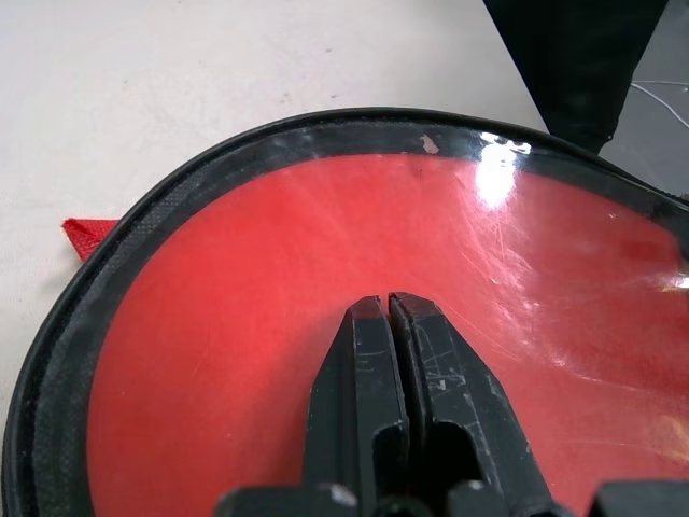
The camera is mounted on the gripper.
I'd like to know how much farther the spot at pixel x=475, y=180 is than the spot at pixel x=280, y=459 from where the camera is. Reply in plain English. The spot at pixel x=475, y=180 sits 2 inches further back.
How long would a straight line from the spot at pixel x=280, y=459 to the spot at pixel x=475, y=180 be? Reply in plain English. About 4 inches, straight-line.
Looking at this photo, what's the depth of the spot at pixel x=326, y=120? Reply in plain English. That's 6 inches.
